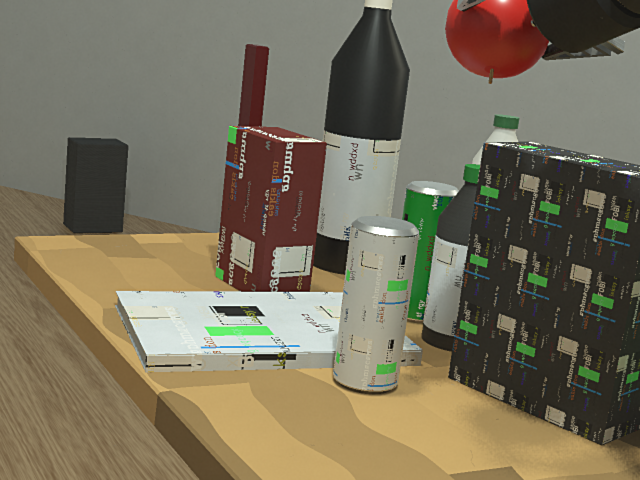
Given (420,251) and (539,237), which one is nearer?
(539,237)

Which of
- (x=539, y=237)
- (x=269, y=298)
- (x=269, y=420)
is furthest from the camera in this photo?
(x=269, y=298)

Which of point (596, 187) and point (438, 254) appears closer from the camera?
point (596, 187)

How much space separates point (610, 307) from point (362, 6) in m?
3.375

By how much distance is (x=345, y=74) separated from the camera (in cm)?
107.2

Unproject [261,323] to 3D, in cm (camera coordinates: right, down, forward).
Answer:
(-5.2, 7.4, 87.1)

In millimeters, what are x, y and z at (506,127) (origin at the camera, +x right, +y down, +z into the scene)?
(222, -134, 1176)

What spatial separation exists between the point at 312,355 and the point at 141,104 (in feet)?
12.438

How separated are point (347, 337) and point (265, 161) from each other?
24.9cm

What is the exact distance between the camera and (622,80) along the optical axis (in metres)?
3.584

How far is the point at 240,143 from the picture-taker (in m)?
0.993

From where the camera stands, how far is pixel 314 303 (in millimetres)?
946

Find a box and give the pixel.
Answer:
(270, 209)

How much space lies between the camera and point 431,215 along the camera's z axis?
941mm

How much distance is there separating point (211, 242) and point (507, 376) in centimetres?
50.1

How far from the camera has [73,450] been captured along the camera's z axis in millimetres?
2248

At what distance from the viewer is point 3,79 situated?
4753 mm

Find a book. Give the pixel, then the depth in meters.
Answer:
(236, 330), 0.845 meters

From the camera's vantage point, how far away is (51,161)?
4717 mm
